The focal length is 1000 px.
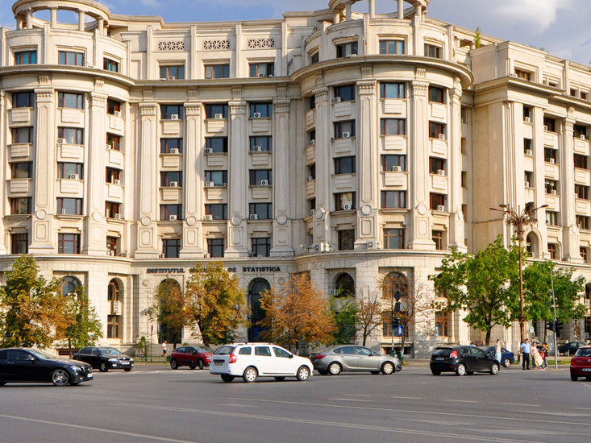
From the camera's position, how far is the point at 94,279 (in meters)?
77.1

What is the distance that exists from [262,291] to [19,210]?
784 inches

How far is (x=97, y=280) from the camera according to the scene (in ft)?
254

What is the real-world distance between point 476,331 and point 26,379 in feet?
149

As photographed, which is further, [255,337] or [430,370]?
[255,337]

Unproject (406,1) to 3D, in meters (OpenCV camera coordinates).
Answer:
(8.88, -17.59, 78.63)

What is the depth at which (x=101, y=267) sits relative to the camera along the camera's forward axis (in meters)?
77.4

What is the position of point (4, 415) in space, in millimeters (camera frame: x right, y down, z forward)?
(-6435, 4273, 22390)

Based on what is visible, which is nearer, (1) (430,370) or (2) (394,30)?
(1) (430,370)

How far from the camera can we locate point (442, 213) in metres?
75.2

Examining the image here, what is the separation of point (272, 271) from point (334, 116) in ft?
44.2

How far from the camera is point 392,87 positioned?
245 ft

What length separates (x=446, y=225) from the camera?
2965 inches

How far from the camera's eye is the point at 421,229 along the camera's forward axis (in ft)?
241

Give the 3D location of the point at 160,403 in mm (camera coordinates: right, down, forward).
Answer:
(-3470, 4665, 25910)

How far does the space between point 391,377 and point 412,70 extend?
1349 inches

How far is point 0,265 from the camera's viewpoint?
76170 mm

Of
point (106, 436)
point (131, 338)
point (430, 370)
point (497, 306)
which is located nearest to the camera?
point (106, 436)

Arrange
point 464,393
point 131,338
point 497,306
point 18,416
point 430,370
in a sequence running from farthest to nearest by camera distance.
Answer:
point 131,338, point 497,306, point 430,370, point 464,393, point 18,416

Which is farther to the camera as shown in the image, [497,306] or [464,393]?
[497,306]

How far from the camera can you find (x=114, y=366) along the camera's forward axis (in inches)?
2121

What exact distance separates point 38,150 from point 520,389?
51.1 meters

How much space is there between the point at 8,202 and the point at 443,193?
3348 centimetres
